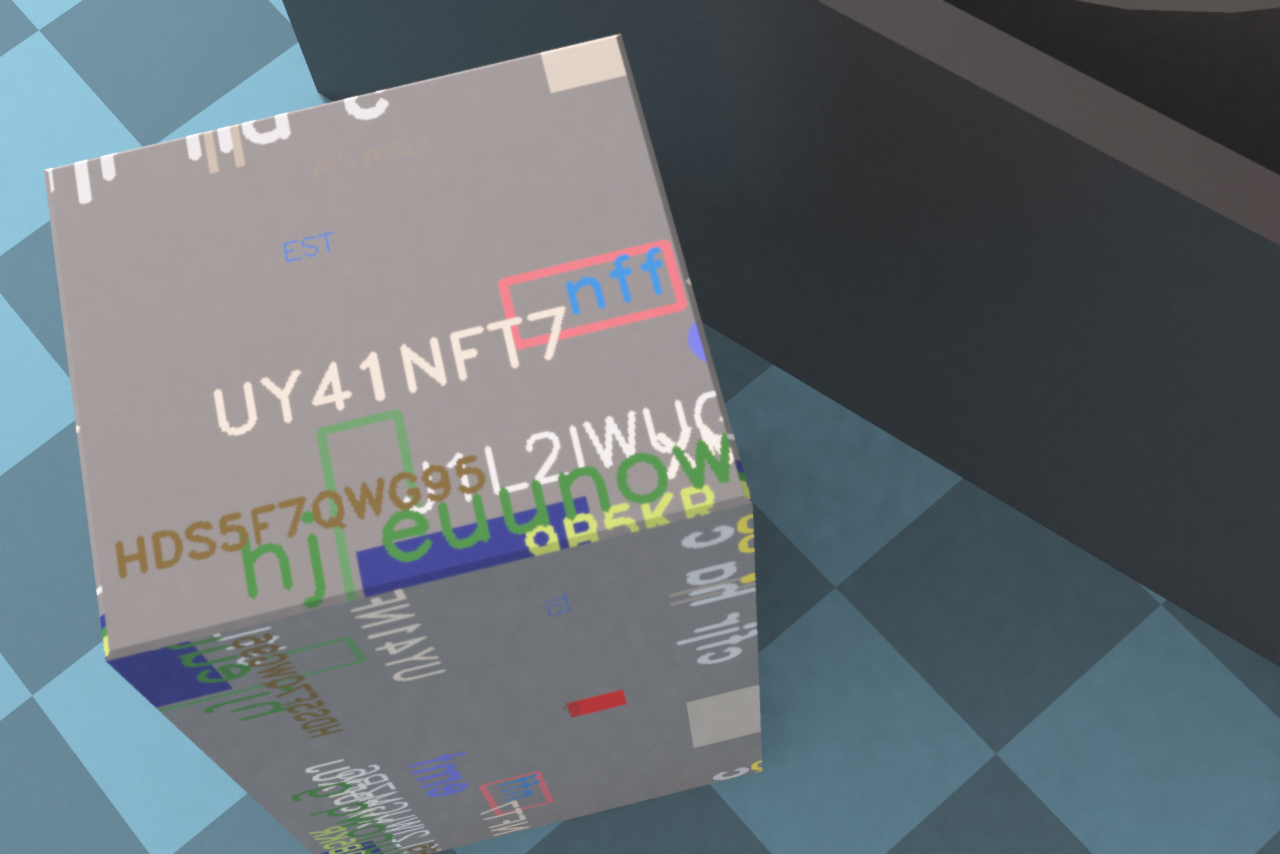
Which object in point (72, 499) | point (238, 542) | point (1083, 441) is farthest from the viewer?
point (72, 499)

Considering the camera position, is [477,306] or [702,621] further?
[702,621]

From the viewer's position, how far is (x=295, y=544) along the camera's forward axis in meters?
0.22

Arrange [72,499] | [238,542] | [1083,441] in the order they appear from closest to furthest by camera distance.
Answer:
[238,542], [1083,441], [72,499]

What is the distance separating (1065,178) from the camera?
0.26m

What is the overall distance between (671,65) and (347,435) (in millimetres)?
97

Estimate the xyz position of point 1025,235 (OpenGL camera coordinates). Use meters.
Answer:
(0.054, 0.027, -0.274)

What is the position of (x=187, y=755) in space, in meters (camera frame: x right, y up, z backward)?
(-0.080, -0.058, -0.346)

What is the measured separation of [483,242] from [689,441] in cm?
3.7

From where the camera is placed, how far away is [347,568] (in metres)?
0.22

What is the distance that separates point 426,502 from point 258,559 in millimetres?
20

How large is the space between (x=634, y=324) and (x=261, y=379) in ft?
0.15

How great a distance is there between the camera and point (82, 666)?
354 mm

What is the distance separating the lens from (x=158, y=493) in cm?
22.7

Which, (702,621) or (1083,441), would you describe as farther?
(1083,441)

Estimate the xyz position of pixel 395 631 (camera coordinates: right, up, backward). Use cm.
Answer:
(-2.9, -2.4, -23.3)

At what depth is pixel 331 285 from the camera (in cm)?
23.6

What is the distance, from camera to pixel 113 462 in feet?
0.75

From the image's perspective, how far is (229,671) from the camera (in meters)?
0.23

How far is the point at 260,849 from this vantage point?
0.34 metres

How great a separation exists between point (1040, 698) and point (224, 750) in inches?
5.88

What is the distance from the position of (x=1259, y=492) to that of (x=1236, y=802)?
0.217 ft
